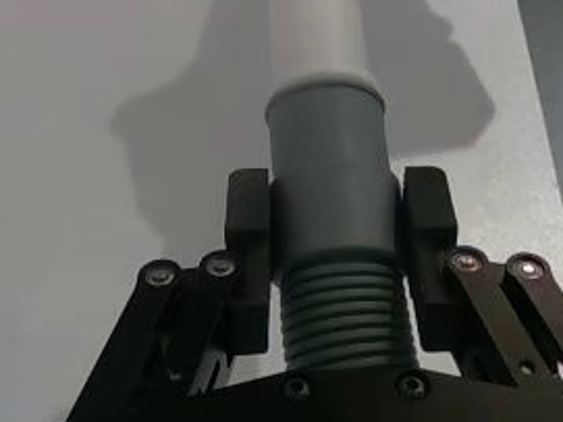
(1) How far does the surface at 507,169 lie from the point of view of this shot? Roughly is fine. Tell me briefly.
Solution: I'd estimate 30cm.
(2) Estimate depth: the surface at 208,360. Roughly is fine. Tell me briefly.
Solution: Roughly 15cm from the viewpoint.
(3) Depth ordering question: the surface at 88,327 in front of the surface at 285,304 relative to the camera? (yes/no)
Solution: no
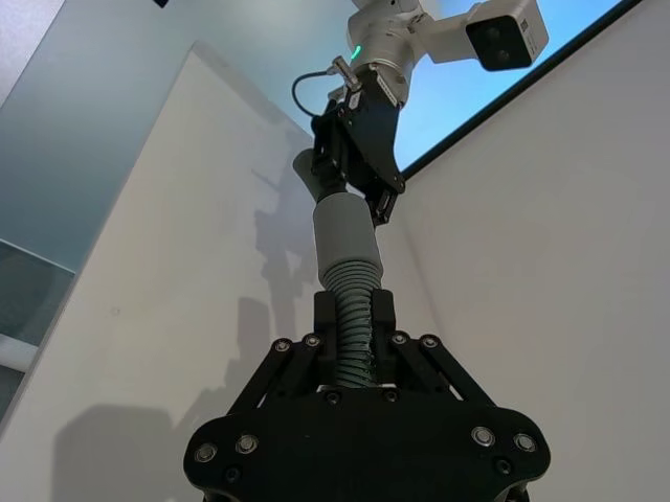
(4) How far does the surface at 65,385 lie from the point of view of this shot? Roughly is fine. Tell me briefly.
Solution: I'd estimate 21cm.
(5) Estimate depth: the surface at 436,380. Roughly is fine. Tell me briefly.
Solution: Roughly 14cm from the viewpoint.
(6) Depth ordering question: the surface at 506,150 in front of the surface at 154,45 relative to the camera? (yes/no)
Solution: no
